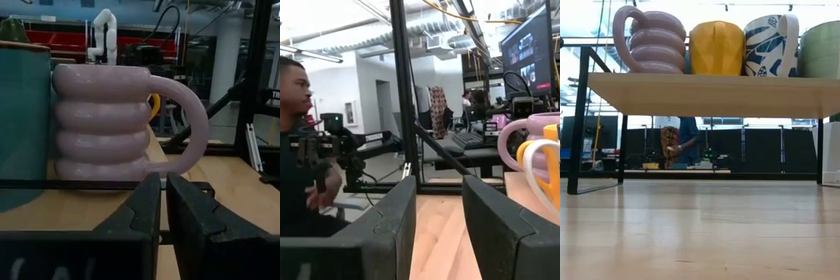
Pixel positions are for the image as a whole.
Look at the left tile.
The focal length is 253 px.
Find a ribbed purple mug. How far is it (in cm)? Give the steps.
Location: (103, 123)
Endpoints: (58, 122), (208, 122)
Size in the image = 208 − 58 = 150 px
Real size ≈ 11.9 cm
Distance from the camera = focal length × real size / size in the image = 253 × 11.9 / 150 = 20.1 cm
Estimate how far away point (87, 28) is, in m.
3.784
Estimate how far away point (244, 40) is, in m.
4.487
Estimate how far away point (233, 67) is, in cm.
460.4
